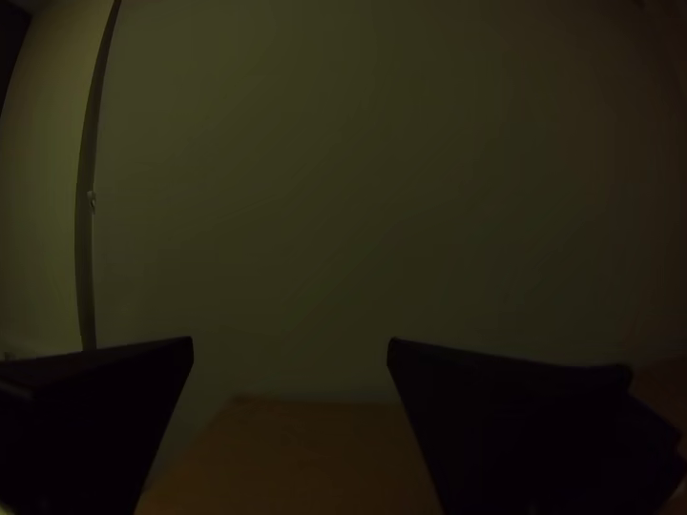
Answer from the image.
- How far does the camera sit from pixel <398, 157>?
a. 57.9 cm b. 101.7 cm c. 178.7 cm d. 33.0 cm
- a
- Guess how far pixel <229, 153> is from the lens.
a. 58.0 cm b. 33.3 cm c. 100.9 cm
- a
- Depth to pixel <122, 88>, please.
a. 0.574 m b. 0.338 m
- a
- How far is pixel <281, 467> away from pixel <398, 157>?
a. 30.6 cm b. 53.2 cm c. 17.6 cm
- b
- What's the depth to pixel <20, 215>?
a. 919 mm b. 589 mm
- b
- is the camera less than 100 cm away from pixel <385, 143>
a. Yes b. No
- a
